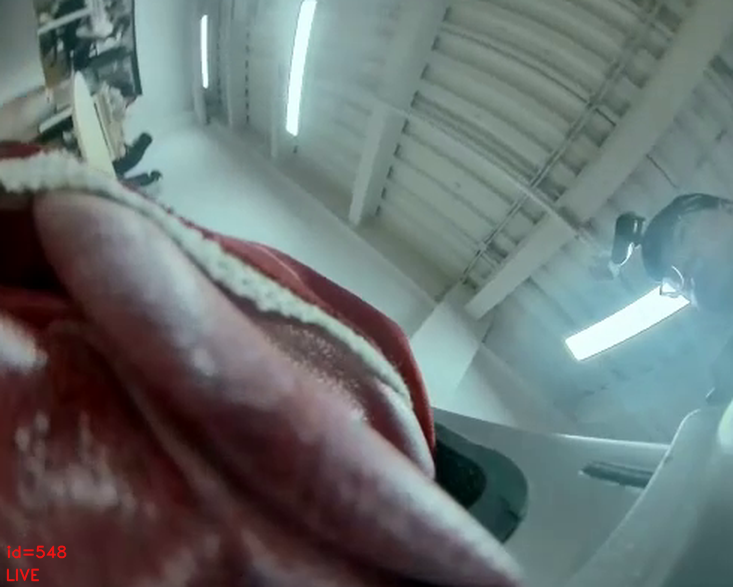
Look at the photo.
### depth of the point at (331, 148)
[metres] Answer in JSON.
{"value_m": 2.54}

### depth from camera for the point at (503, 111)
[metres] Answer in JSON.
{"value_m": 1.17}

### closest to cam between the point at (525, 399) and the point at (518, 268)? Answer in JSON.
{"value": "point at (518, 268)"}

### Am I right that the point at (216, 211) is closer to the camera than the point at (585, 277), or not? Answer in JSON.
{"value": false}

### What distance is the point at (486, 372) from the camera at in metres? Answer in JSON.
{"value_m": 2.04}

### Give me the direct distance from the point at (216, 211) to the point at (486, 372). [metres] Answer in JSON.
{"value_m": 3.34}

